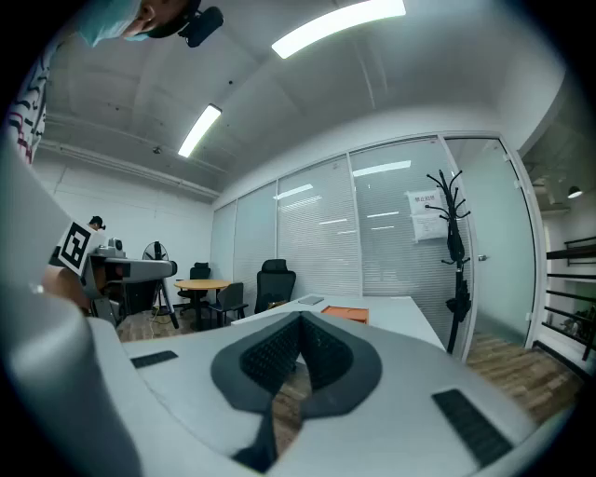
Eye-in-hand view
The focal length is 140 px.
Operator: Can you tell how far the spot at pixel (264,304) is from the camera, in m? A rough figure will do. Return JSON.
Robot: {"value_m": 1.58}
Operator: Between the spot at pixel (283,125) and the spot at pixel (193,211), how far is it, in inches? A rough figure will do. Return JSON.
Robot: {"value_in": 113}
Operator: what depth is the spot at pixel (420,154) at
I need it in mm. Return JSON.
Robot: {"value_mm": 1086}
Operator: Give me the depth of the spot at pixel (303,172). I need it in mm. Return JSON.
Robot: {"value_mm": 1867}
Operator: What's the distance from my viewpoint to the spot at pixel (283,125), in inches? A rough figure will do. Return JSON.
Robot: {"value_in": 90}
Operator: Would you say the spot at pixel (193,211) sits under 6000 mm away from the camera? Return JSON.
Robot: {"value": true}
